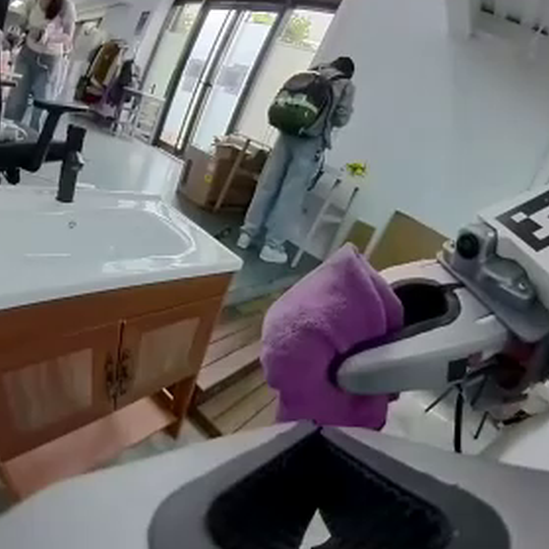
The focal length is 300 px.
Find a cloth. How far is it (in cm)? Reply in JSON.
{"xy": [323, 337], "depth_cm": 16.1}
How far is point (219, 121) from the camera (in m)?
3.833
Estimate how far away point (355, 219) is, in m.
2.740
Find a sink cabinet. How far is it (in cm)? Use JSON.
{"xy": [87, 374], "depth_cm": 49.9}
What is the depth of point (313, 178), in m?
1.963
